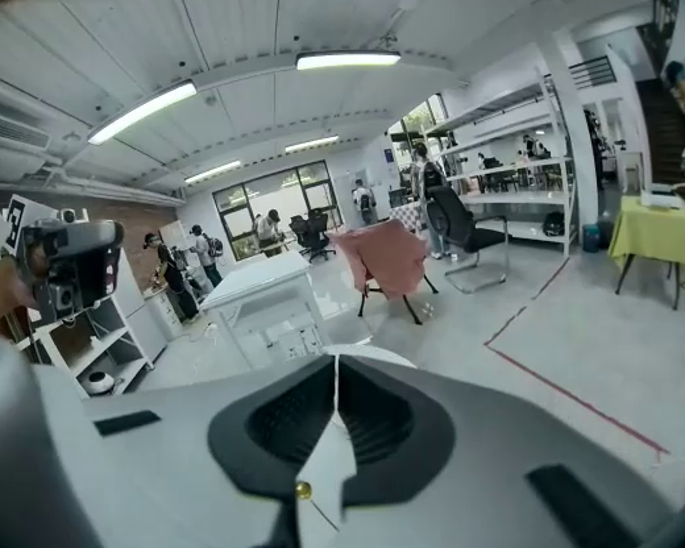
(1) Which one is closer to the lens, the spot at (x=262, y=279) or pixel (x=171, y=286), in this image? Return JSON.
Solution: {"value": "spot at (x=262, y=279)"}
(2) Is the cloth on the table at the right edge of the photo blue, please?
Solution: No, it isn't.
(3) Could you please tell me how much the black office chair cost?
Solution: I can't tell the chair's price from the photo.
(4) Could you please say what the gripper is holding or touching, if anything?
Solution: There is a white, pointed piece with a small gold-coloured ball on it between the dark jaws, but I can't tell whether it is being held or is part of the gripper.
